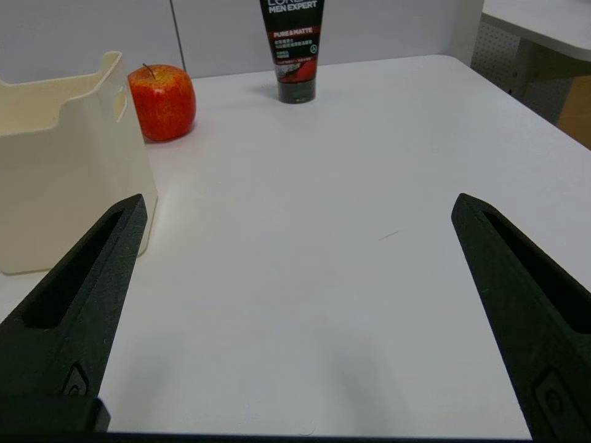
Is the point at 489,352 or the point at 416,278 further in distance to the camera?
the point at 416,278

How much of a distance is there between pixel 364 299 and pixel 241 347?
79 mm

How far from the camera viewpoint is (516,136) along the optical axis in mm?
397

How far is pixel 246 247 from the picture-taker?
0.286m

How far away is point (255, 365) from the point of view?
21.0 centimetres

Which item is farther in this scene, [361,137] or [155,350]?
[361,137]

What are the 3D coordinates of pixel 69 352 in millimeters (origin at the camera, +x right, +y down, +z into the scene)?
(-41, 24, 69)

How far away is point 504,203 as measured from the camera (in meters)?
0.314

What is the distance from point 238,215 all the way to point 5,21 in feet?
1.680

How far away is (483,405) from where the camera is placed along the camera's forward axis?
190mm

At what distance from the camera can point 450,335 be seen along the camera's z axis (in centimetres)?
22.1

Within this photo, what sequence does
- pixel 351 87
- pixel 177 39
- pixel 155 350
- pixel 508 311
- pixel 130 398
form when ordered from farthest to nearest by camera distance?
pixel 177 39 > pixel 351 87 > pixel 155 350 > pixel 130 398 > pixel 508 311

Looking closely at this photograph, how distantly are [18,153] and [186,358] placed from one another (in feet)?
0.493

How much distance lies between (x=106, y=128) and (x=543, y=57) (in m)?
0.892

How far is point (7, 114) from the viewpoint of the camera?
0.284 metres

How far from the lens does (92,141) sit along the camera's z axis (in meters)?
0.222

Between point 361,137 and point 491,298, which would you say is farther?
point 361,137

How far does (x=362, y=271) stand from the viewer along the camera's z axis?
0.263m

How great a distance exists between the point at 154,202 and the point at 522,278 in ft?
0.977

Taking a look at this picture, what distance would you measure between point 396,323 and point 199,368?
0.111 metres

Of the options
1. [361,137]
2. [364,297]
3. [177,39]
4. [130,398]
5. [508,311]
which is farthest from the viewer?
[177,39]

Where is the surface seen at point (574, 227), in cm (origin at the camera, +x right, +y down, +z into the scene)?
(19.0, 0.5, 28.8)

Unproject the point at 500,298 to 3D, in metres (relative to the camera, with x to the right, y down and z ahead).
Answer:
(0.046, 0.017, 0.094)
